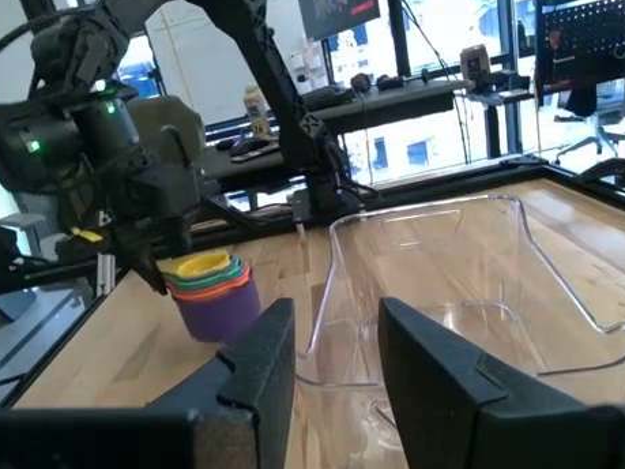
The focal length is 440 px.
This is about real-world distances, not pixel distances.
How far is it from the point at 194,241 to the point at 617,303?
2.031 feet

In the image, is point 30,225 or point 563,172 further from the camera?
point 30,225

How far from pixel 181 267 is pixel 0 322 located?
11.091 ft

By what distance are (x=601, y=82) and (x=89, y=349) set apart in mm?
2476

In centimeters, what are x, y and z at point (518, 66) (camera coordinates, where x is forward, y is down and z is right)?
(311.3, -117.2, 143.0)

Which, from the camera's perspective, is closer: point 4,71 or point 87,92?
point 87,92

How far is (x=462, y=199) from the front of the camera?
0.727m

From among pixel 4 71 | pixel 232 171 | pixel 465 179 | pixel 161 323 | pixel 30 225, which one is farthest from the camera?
pixel 4 71

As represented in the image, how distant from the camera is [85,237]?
1.326 ft

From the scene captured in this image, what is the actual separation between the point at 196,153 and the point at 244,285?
1.156 metres

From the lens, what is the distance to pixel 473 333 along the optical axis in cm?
40.1

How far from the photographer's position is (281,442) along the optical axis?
7.8 cm

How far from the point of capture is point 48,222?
5.705ft

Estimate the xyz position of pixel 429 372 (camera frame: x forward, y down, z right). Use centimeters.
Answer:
(7.5, 2.4, 2.0)

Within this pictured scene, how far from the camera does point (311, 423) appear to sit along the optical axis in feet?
1.107

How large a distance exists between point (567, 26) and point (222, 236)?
6.911 feet

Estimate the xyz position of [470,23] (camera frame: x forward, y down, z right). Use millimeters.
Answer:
(3242, -1530, 1145)

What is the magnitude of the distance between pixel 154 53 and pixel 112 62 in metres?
3.090

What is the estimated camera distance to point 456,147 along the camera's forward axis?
292.7cm

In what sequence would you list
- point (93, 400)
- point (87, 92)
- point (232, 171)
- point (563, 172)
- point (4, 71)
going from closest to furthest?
point (87, 92) < point (93, 400) < point (563, 172) < point (232, 171) < point (4, 71)

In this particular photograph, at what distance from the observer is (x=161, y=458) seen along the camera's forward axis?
34 mm

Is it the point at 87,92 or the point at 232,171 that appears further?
the point at 232,171

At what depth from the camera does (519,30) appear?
127.85 inches
